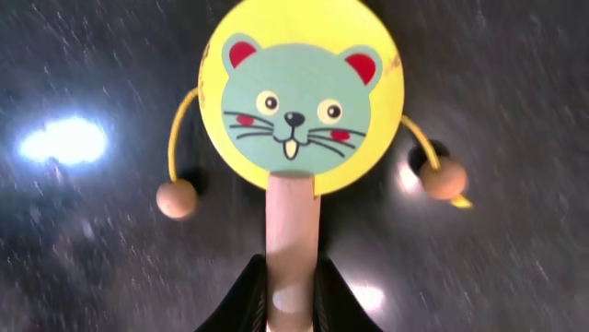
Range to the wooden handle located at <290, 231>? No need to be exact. around 3 in
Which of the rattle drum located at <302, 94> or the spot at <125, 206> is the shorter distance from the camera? the rattle drum located at <302, 94>
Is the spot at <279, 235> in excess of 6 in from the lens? no
